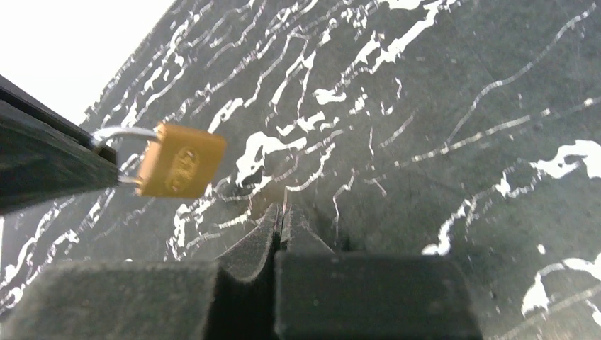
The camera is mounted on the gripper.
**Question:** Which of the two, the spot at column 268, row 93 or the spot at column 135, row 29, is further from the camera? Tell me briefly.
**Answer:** The spot at column 135, row 29 lies farther out.

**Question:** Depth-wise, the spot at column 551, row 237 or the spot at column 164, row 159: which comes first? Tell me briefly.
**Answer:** The closer one is the spot at column 551, row 237.

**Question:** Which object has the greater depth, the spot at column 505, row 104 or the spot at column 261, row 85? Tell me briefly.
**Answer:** The spot at column 261, row 85, I'd say.

